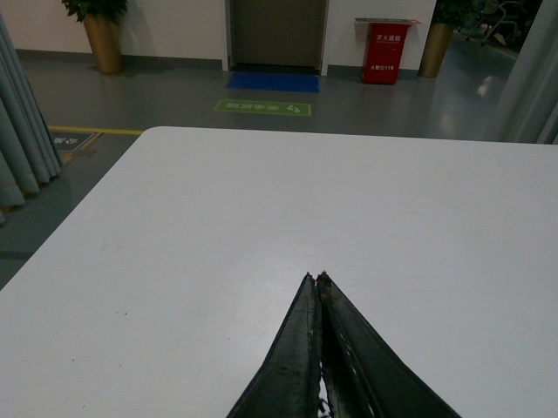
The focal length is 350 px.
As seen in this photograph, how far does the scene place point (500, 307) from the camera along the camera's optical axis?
1.029ft

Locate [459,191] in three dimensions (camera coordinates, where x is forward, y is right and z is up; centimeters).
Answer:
(49.6, 25.8, 3.3)

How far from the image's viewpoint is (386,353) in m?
0.069

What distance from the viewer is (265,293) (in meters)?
0.315

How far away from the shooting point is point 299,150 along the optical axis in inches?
23.04

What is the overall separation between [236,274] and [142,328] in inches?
3.75

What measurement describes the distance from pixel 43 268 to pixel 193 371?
0.194m

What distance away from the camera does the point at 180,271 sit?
0.336 m

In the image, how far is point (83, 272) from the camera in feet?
1.077

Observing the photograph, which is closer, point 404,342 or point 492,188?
point 404,342

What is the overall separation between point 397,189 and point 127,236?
0.354 m

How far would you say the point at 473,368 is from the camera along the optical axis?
0.858 feet

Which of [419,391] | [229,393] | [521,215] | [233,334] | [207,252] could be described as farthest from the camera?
[521,215]

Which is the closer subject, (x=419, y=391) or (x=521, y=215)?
(x=419, y=391)

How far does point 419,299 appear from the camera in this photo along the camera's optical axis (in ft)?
1.045

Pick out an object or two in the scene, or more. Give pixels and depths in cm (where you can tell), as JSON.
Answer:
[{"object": "blue mat", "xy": [274, 82]}, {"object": "red box", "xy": [385, 52]}, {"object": "green sign", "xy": [263, 108]}, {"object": "curtain", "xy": [21, 130], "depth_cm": 134.0}]

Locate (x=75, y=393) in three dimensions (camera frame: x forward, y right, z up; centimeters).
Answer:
(23.4, -13.8, -12.2)

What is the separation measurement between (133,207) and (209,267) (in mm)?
150
